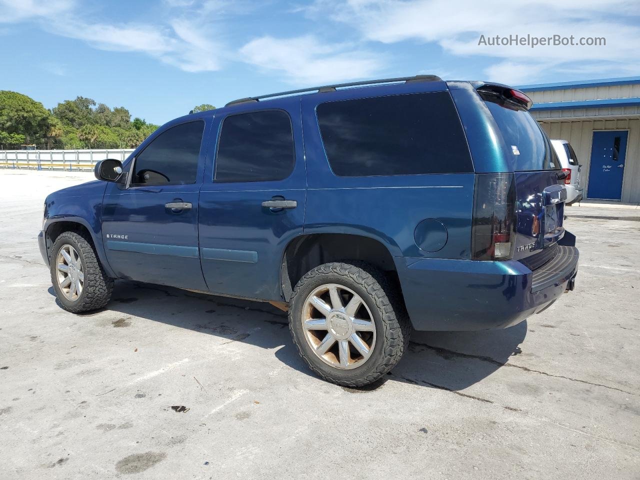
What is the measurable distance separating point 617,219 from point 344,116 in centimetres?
1246

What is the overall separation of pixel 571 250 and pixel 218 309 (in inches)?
129

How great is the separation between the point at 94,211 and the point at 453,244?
344 centimetres

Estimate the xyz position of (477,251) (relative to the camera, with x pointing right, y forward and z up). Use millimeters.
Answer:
(868, 2727, -62)

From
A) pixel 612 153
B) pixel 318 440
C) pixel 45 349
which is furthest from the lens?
pixel 612 153

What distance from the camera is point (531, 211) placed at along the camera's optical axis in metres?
2.91

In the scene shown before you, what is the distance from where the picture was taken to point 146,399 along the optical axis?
10.3 ft

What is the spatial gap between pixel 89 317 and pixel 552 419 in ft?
13.6

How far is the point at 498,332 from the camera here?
431cm

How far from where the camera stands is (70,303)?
16.1ft

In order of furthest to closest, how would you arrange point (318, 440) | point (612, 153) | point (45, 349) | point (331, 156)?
point (612, 153) > point (45, 349) > point (331, 156) > point (318, 440)

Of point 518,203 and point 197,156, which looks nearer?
point 518,203

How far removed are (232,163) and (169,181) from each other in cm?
71

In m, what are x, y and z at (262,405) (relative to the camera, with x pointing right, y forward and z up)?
(-0.35, 3.05, -1.02)

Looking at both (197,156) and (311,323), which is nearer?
(311,323)

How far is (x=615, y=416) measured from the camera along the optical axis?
2.87 m

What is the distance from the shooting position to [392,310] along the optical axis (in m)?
3.08

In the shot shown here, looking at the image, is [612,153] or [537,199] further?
[612,153]

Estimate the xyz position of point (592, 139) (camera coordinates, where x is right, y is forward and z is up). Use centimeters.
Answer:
(962, 1752, 354)

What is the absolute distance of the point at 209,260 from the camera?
12.6ft

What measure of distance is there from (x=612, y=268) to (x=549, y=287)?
4548mm

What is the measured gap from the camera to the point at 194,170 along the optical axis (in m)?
4.02

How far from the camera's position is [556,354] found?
3807mm
